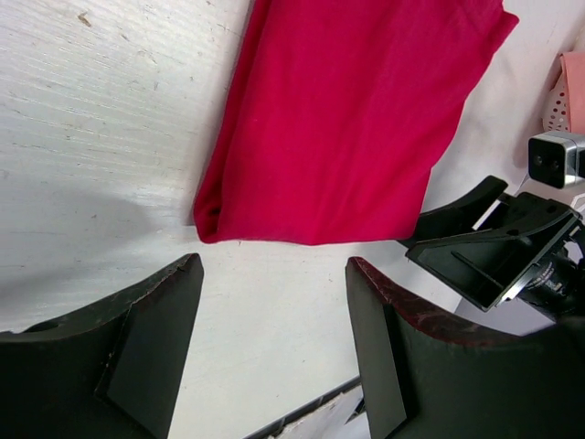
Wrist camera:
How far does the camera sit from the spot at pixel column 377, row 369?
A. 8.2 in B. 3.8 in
B. 3.8 in
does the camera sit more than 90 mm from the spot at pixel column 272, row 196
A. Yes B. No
A. Yes
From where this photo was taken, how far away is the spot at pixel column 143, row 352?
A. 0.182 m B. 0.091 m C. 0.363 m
B. 0.091 m
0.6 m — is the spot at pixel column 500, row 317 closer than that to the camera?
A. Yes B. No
B. No
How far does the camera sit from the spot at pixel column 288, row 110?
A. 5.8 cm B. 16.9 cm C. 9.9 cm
B. 16.9 cm
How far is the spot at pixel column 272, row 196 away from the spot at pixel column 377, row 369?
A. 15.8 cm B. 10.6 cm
B. 10.6 cm
